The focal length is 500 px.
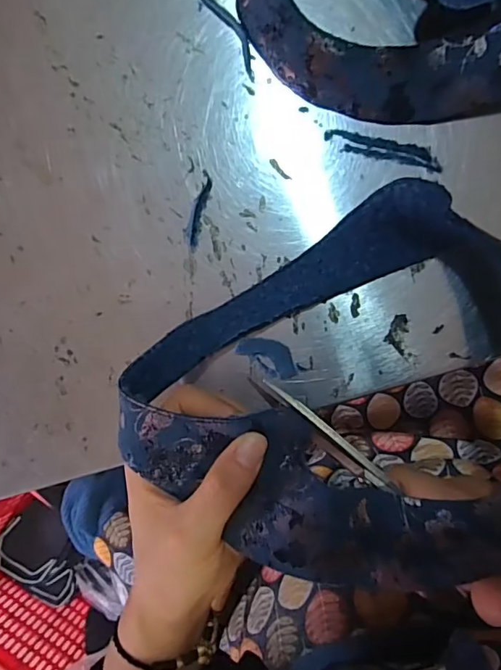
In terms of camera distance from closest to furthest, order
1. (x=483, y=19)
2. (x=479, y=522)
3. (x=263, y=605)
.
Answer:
(x=479, y=522), (x=483, y=19), (x=263, y=605)

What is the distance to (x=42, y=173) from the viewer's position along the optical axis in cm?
32.5

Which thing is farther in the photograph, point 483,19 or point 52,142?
point 52,142

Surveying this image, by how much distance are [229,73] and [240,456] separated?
225mm

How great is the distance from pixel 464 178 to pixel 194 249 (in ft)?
0.54

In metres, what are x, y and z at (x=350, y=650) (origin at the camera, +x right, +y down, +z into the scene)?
(0.065, 0.204, 0.312)

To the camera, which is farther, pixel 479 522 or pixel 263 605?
pixel 263 605

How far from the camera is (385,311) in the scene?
0.30 meters

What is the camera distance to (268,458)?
22.1 cm

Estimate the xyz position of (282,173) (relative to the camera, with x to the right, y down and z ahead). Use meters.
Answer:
(0.019, -0.095, 0.305)

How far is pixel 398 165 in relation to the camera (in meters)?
0.30

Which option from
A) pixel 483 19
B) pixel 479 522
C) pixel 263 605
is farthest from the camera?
pixel 263 605

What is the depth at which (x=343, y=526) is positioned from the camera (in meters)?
0.21

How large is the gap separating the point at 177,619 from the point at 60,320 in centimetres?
19.2

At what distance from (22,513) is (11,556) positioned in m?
0.09

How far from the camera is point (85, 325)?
325mm

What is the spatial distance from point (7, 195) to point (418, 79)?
0.26m

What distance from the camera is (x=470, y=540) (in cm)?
20.7

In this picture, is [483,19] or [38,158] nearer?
[483,19]

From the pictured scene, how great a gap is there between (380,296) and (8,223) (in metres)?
0.24

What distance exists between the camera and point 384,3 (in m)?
0.30

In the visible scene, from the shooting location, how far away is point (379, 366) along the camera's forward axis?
0.30 meters

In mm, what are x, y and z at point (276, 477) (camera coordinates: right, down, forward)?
(12, 64, 221)
